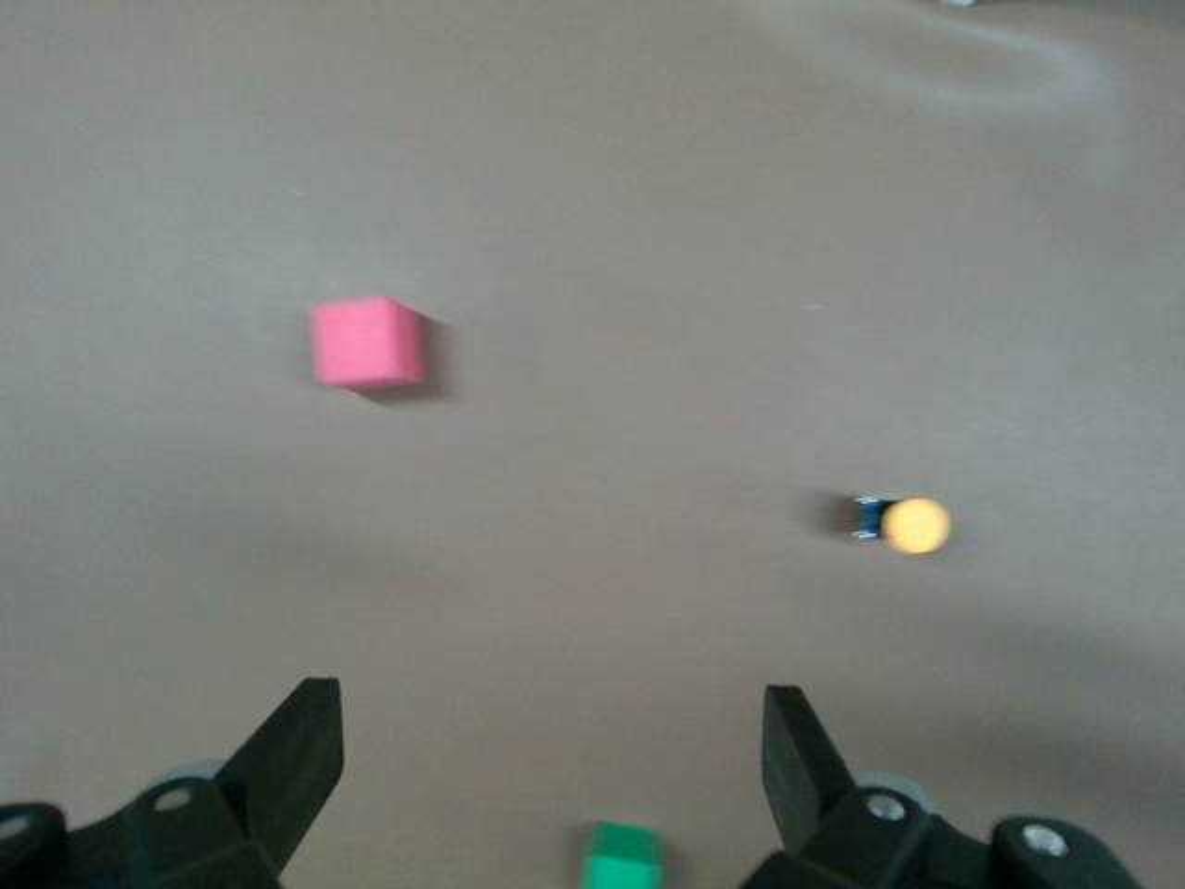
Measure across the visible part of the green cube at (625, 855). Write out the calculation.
Actual span ≈ 5.4 cm
Endpoints: (587, 855), (658, 855)
Span in pixels = 658 - 587 = 71 px
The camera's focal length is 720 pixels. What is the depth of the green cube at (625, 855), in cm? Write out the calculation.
Depth = focal length · actual span / span in pixels = 720 · 5.4 / 71 = 54.8 cm
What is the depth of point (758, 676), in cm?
57.6
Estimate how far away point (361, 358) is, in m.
0.533
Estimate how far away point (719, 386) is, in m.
0.573
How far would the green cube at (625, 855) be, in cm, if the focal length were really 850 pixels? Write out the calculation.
Depth = focal length · actual span / span in pixels = 850 · 5.4 / 71 = 64.6 cm
